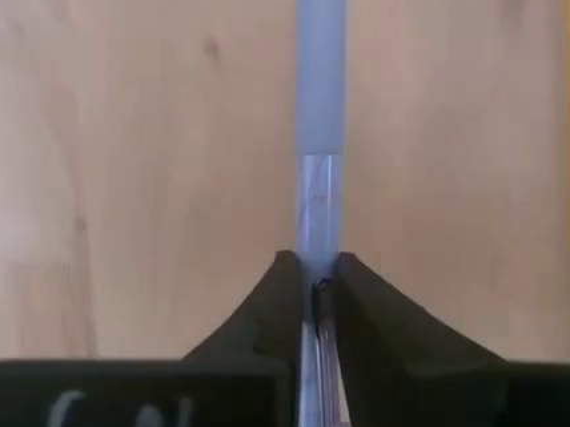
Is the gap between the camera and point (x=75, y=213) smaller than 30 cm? Yep.
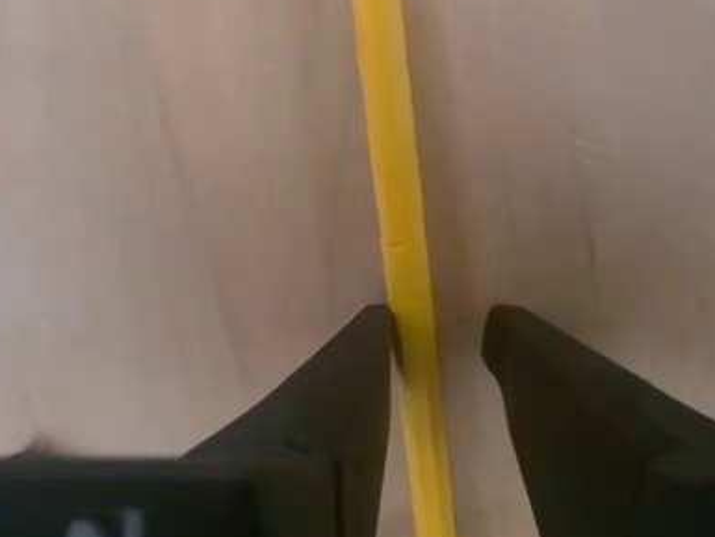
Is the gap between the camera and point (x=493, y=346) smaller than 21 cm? Yep.
